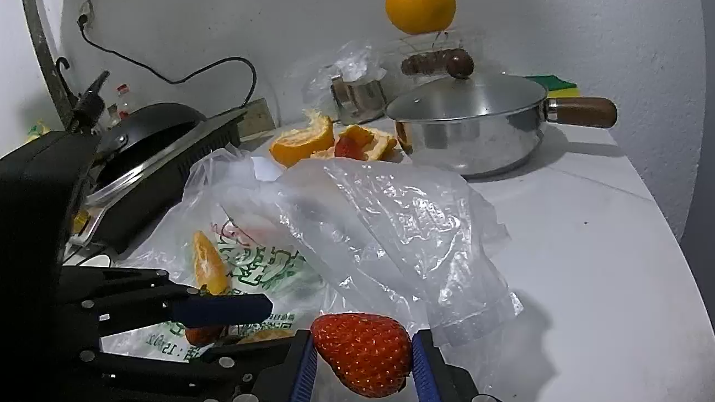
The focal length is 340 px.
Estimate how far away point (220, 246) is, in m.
0.285
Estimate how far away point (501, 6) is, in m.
0.412
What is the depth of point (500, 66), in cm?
48.1
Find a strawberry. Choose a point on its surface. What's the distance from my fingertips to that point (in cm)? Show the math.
Where the fingertips would meet: at (366, 343), depth ≈ 12.9 cm
Strawberry: at (366, 350), depth ≈ 11.3 cm
Forward = object depth − fingertip depth = 11.3 − 12.9 = -1.6 cm
Right of the fingertips ≈ 0.0 cm
Down from the fingertips ≈ -0.2 cm
Total distance = √(forward² + right² + down²) = √((-1.6)² + 0.0² + (-0.2)²) = 1.6 cm
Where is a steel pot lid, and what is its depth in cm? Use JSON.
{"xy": [446, 98], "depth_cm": 30.9}
